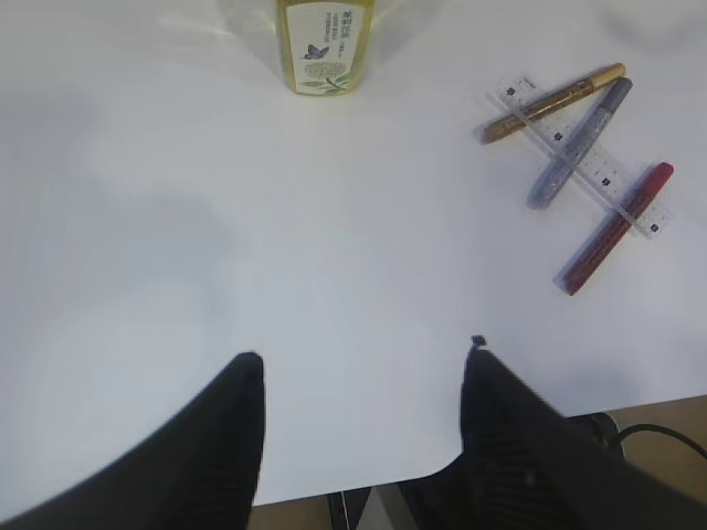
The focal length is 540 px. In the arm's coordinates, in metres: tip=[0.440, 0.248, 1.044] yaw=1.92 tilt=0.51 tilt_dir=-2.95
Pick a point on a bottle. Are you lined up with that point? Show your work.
Bottle: at (323, 35)
Where the gripper would land: (324, 340)
Gap right in the picture ≈ -0.008 m
Gap up in the picture ≈ 0.184 m
Picture right, in the arm's axes = (cos(yaw), sin(yaw)) = (cos(1.92), sin(1.92)) = (-0.342, 0.940)
Picture up, in the arm's axes = (-sin(yaw), cos(yaw)) = (-0.940, -0.342)
Move = gap right * picture right + gap up * picture up = -0.008 * (-0.342, 0.940) + 0.184 * (-0.940, -0.342) = (-0.170, -0.070) m
Target = tip + move = (0.440, 0.248) + (-0.170, -0.070) = (0.270, 0.178) m
Length of the move = sqrt((-0.170)^2 + (-0.070)^2) = 0.184 m
Lined up (within 0.02 m)? 0.184 >= 0.02, so no
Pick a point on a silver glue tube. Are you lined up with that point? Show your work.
Silver glue tube: at (558, 173)
Where the gripper would land: (324, 340)
Gap right in the picture ≈ 0.178 m
Gap up in the picture ≈ 0.129 m
Picture right, in the arm's axes = (cos(yaw), sin(yaw)) = (cos(1.92), sin(1.92)) = (-0.342, 0.940)
Picture up, in the arm's axes = (-sin(yaw), cos(yaw)) = (-0.940, -0.342)
Move = gap right * picture right + gap up * picture up = 0.178 * (-0.342, 0.940) + 0.129 * (-0.940, -0.342) = (-0.182, 0.123) m
Target = tip + move = (0.440, 0.248) + (-0.182, 0.123) = (0.258, 0.371) m
Length of the move = sqrt((-0.182)^2 + 0.123^2) = 0.220 m
Lined up (within 0.02 m)? 0.220 >= 0.02, so no
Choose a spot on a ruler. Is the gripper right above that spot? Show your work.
Ruler: at (608, 177)
Where the gripper would land: (324, 340)
Gap right in the picture ≈ 0.222 m
Gap up in the picture ≈ 0.130 m
Picture right, in the arm's axes = (cos(yaw), sin(yaw)) = (cos(1.92), sin(1.92)) = (-0.342, 0.940)
Picture up, in the arm's axes = (-sin(yaw), cos(yaw)) = (-0.940, -0.342)
Move = gap right * picture right + gap up * picture up = 0.222 * (-0.342, 0.940) + 0.130 * (-0.940, -0.342) = (-0.198, 0.164) m
Target = tip + move = (0.440, 0.248) + (-0.198, 0.164) = (0.242, 0.412) m
Length of the move = sqrt((-0.198)^2 + 0.164^2) = 0.257 m
Lined up (within 0.02 m)? 0.257 >= 0.02, so no
